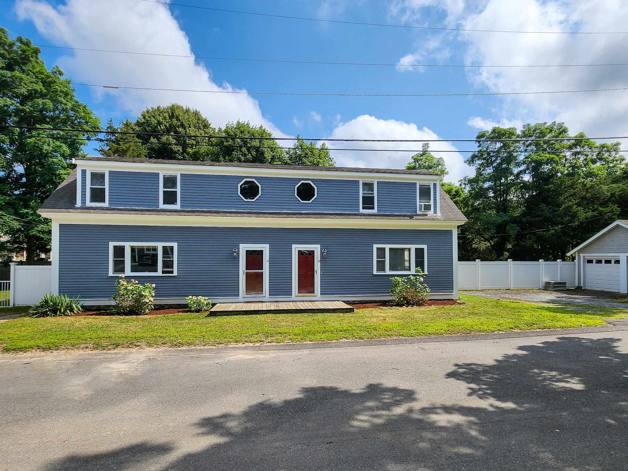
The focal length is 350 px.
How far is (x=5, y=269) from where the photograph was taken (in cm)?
2054

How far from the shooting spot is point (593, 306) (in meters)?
13.8

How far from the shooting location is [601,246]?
70.2ft

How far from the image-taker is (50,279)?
45.7 ft

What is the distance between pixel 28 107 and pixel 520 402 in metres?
26.8

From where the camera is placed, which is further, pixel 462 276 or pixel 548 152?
pixel 548 152

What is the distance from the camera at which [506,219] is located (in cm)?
2838

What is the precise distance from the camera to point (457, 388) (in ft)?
16.1

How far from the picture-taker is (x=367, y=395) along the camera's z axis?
4728 millimetres

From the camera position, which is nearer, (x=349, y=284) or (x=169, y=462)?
(x=169, y=462)

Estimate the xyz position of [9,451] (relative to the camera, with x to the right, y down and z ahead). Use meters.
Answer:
(-3.02, 2.15, 3.32)

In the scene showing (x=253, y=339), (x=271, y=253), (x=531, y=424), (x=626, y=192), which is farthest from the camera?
(x=626, y=192)

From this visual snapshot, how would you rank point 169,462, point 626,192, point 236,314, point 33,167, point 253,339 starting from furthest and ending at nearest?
1. point 626,192
2. point 33,167
3. point 236,314
4. point 253,339
5. point 169,462

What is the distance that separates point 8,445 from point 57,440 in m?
0.45

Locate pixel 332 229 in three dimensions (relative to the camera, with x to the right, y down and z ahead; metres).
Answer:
(0.81, -0.21, 14.75)

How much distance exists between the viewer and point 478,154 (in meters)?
30.8

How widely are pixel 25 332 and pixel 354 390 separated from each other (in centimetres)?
862

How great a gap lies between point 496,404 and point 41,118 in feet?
87.7

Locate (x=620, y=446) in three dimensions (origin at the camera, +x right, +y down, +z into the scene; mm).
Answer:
(3093, 2130, 3324)

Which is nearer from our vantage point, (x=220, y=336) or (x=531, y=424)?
(x=531, y=424)

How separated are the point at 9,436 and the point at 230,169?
39.7 ft

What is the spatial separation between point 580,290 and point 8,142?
34.6m

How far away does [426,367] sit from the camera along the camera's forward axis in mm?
5966
